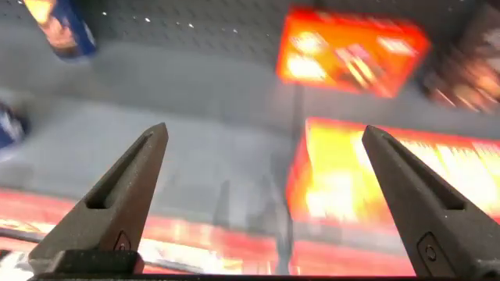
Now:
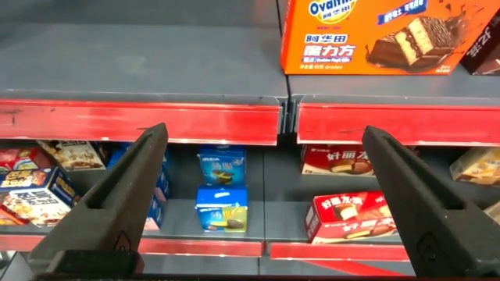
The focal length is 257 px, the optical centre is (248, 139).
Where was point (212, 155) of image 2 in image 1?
hidden
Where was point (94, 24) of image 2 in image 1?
[125, 113]
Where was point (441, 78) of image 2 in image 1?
hidden
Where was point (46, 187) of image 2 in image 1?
hidden
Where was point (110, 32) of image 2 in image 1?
[139, 126]
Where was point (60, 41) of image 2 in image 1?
[95, 134]
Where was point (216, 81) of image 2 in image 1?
[227, 208]
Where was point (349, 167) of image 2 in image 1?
hidden
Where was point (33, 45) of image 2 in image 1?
[72, 136]
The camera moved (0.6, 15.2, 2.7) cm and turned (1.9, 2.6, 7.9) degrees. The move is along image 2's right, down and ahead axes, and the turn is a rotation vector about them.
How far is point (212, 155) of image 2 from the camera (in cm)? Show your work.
In image 1: hidden, so can't triangulate
Estimated depth ~ 53.8 cm
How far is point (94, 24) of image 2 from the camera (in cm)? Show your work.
In image 1: (125, 113)
Lens distortion: small
Corrected for the turn = (125, 113) rotated by (-1.9, -2.6, -7.9) degrees = (109, 139)
Shift in y = 139 - 24 = 115 px
Pixels from centre = 139 - 139 = 0 px
Depth = (focal length * move down - pixels from centre * move ahead) / shift = (257 * 15.2 - 0 * 2.7) / 115 = (3906.4 - 0) / 115 = 3906.4 / 115 = 34.0 cm
